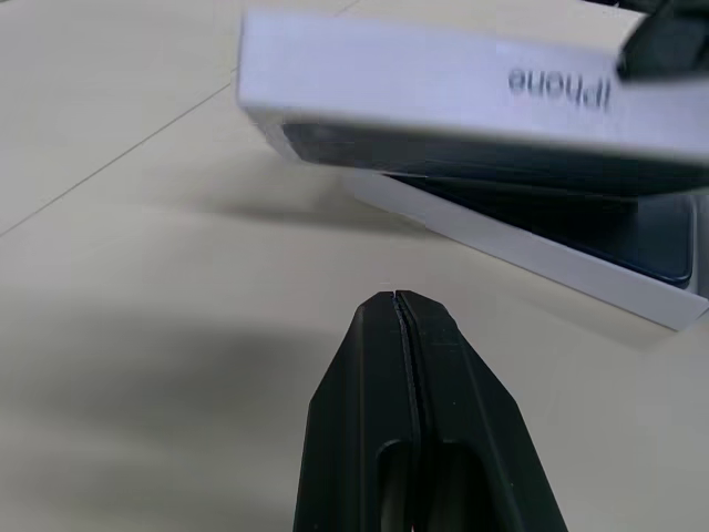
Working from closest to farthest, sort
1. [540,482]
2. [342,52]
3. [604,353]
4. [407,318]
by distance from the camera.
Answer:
[540,482], [407,318], [342,52], [604,353]

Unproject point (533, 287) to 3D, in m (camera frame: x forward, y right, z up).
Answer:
(0.193, 0.079, -0.009)

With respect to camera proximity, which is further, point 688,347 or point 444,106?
point 688,347

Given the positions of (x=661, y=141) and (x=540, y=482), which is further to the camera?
(x=661, y=141)

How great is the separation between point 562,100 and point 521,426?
99 millimetres

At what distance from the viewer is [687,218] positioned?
0.654 ft

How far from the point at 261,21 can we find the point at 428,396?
11.1 cm

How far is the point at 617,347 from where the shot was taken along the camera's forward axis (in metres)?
0.176

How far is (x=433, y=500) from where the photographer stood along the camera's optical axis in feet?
0.203

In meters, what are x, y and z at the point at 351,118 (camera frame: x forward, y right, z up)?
(0.122, -0.001, 0.042)

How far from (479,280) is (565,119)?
0.281 ft

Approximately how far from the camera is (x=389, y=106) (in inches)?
4.76

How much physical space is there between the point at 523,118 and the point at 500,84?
0.011 m

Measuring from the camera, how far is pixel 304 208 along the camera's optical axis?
8.35 inches

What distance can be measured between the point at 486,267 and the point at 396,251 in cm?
4.2

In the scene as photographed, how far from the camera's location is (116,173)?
8.57 inches

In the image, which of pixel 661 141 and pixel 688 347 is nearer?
pixel 661 141

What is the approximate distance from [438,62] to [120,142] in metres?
0.188

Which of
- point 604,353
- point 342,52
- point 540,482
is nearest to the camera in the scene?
point 540,482

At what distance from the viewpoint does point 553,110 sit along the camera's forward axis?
12.2 cm

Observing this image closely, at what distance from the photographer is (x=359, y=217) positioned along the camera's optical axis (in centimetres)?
21.3

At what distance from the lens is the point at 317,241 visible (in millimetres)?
200

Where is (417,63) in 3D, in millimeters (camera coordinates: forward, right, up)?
(121, 17, 57)
